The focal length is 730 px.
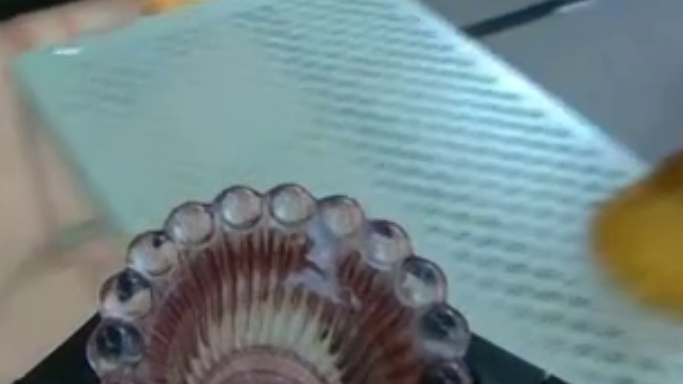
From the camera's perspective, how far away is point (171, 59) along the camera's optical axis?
14.64 inches

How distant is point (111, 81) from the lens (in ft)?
1.152

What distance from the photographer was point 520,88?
395mm

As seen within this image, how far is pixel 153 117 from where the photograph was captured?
33.9cm

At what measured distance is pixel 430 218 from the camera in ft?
1.055

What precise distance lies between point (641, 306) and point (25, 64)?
29.7 cm

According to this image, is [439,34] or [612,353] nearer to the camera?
[612,353]

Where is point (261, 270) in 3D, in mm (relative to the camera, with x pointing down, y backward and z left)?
(9, -84, 9)

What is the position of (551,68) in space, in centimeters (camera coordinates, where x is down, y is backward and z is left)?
(-34.1, -216.4, -56.4)

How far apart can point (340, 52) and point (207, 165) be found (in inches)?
4.48

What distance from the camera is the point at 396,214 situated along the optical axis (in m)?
0.320

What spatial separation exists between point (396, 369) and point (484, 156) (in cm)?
28.1

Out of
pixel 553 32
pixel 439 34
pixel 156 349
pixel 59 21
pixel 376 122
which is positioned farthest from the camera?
pixel 553 32

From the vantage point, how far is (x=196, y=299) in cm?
8.1

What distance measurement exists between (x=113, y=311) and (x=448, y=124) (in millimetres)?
303

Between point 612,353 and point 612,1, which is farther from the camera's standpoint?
point 612,1

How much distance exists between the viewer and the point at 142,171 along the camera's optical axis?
1.024ft

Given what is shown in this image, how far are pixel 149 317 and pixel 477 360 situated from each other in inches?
1.48

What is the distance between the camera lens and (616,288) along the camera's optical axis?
1.013ft

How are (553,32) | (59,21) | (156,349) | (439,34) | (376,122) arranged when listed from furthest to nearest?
(553,32) > (59,21) > (439,34) > (376,122) > (156,349)

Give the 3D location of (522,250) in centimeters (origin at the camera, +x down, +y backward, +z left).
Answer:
(2.4, -31.6, -7.1)

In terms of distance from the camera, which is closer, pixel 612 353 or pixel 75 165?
pixel 612 353

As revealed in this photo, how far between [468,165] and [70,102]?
0.189m
